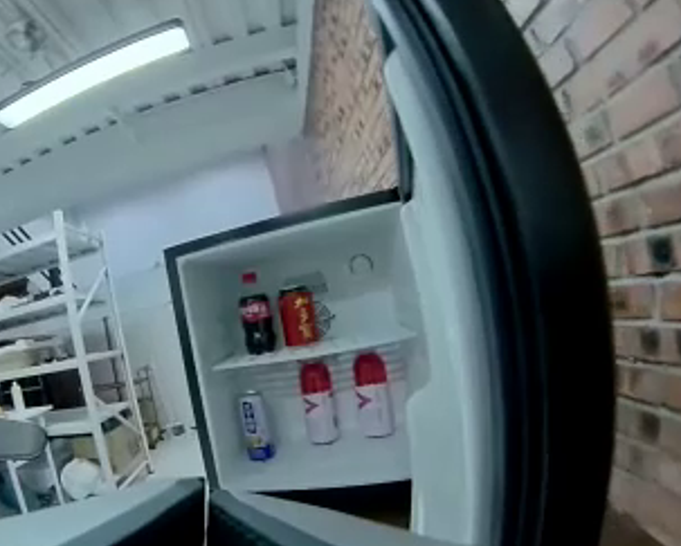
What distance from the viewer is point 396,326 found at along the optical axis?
0.708 meters

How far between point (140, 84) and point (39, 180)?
53.89 inches

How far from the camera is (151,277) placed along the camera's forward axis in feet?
10.218

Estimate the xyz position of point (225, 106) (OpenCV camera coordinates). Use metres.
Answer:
(-0.821, -1.343, 2.482)

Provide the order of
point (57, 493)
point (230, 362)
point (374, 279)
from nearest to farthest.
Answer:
1. point (230, 362)
2. point (374, 279)
3. point (57, 493)

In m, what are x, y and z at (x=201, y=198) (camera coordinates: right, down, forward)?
(-1.918, -1.109, 4.540)

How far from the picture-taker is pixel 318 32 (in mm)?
1604

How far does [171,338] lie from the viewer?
3.068 m

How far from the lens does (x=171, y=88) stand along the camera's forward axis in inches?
80.53

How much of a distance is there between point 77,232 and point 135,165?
78.5 centimetres

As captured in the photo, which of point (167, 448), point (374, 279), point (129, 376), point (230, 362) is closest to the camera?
point (230, 362)

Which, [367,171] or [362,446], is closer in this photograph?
[362,446]

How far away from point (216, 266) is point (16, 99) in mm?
1742

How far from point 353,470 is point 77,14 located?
7.890 feet

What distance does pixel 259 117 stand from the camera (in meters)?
2.532

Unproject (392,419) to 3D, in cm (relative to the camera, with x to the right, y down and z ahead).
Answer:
(11.2, 27.8, 65.0)

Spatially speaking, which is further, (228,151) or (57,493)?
(228,151)

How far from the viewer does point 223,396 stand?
22.10 inches

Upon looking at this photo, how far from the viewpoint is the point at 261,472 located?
0.540m

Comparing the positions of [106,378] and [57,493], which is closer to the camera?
[57,493]

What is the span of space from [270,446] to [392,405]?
249 millimetres

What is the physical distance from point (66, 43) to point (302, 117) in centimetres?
175.8

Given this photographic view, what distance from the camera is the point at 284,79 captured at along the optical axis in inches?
100.41
